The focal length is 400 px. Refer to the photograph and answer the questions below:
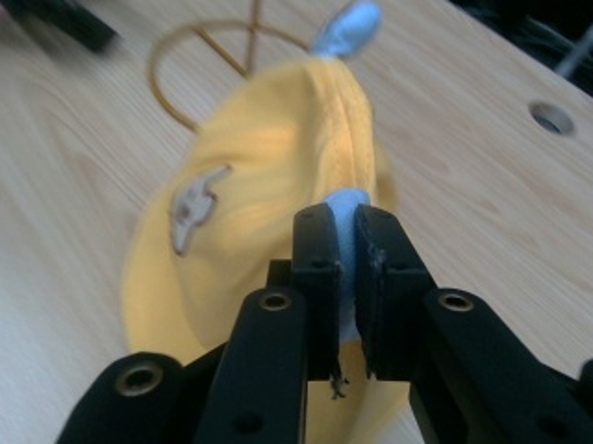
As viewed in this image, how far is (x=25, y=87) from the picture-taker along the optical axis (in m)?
0.293

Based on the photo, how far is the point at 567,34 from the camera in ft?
6.108

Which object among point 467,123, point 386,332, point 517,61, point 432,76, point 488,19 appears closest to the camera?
point 386,332

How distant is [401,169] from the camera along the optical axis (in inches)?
12.63

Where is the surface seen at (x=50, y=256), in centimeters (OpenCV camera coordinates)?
(-13.9, 1.9, 22.8)

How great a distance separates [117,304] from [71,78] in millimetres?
192

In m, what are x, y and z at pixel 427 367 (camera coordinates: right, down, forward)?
(0.025, 0.027, 0.075)

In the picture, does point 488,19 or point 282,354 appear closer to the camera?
point 282,354

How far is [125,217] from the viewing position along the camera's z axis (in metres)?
0.250

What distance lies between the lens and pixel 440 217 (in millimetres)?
300

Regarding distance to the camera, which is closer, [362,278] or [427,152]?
[362,278]

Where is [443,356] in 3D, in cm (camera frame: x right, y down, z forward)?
(2.3, 2.1, 6.3)

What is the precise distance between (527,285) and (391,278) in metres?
0.250

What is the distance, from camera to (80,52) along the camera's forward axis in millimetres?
324

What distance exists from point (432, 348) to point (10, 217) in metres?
0.256

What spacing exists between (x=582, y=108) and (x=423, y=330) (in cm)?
47.8

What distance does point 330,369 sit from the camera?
0.272 ft

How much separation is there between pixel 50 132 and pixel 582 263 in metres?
0.397

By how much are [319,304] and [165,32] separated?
1.184 ft

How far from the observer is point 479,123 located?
37.5 cm

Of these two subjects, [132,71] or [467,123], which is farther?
[467,123]

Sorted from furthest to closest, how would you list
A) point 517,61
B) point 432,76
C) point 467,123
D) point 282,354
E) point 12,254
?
point 517,61, point 432,76, point 467,123, point 12,254, point 282,354

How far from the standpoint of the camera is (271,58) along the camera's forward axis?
36.9 centimetres
